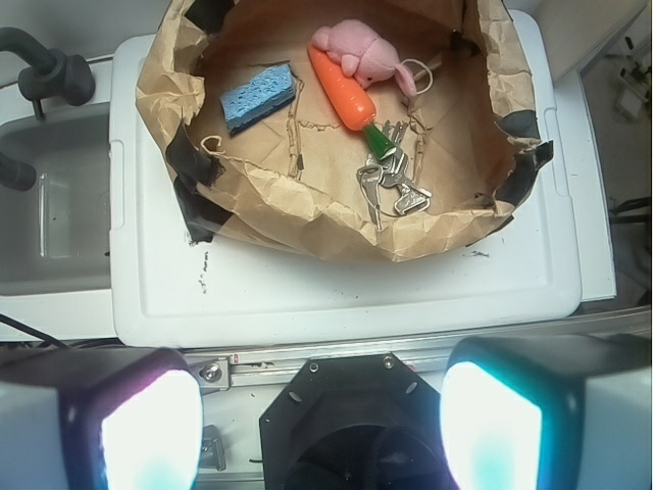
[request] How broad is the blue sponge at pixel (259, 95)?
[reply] Approx. 3 centimetres.
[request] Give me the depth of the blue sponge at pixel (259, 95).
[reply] Approx. 29 centimetres.
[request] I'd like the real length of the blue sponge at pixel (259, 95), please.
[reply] Approx. 7 centimetres.
